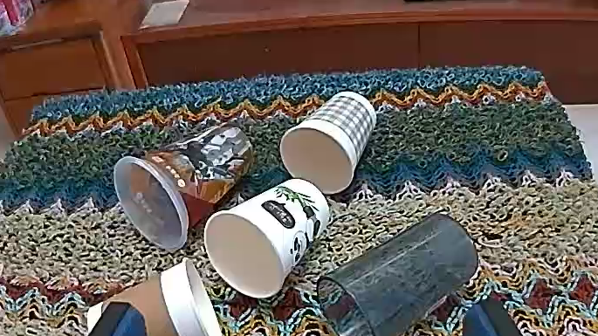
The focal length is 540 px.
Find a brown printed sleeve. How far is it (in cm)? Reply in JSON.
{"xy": [181, 184], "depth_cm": 42.6}
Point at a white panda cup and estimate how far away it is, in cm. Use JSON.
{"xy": [268, 236], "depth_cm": 36.5}
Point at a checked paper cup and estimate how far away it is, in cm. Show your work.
Pixel: (328, 142)
Endpoints: (296, 124), (363, 152)
Size in pixels = sqrt((363 - 296)^2 + (152 - 124)^2) = 73 px
Actual size ≈ 6.3 cm
Depth = focal length * actual size / size in pixels = 540 * 6.3 / 73 = 46.6 cm
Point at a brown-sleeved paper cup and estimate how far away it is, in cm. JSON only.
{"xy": [172, 315], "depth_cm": 33.5}
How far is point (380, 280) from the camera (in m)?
0.339
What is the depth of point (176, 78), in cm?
157.2
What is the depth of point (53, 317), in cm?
41.0
